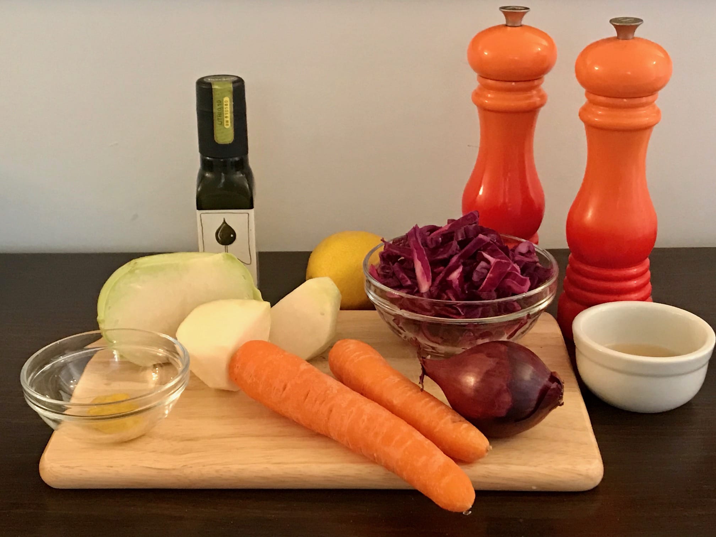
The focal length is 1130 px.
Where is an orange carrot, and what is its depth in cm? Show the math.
Pixel: (348, 420)
Edge pixels: (235, 353), (473, 498)
Apparent size = sqrt((473 - 235)^2 + (498 - 353)^2) = 279 px
Physical size: about 16.3 cm
Distance from the camera = focal length * physical size / apparent size = 1130 * 16.3 / 279 = 66.0 cm
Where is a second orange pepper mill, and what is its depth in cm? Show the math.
Pixel: (615, 174)
Edge pixels: (570, 337), (630, 17)
Apparent size = sqrt((630 - 570)^2 + (337 - 17)^2) = 326 px
Physical size: about 21.5 cm
Distance from the camera = focal length * physical size / apparent size = 1130 * 21.5 / 326 = 74.5 cm
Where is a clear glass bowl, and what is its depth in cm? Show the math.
Pixel: (460, 329)
Edge pixels: (381, 318), (548, 305)
Apparent size = sqrt((548 - 381)^2 + (318 - 305)^2) = 168 px
Physical size: about 10.6 cm
Distance from the camera = focal length * physical size / apparent size = 1130 * 10.6 / 168 = 71.3 cm
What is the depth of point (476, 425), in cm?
65.9
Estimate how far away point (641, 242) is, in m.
0.75
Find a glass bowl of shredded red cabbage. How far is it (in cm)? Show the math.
Pixel: (459, 286)
Edge pixels: (366, 287), (556, 284)
Apparent size = sqrt((556 - 366)^2 + (287 - 284)^2) = 190 px
Physical size: about 12.2 cm
Distance from the camera = focal length * physical size / apparent size = 1130 * 12.2 / 190 = 72.6 cm
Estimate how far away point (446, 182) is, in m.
0.92
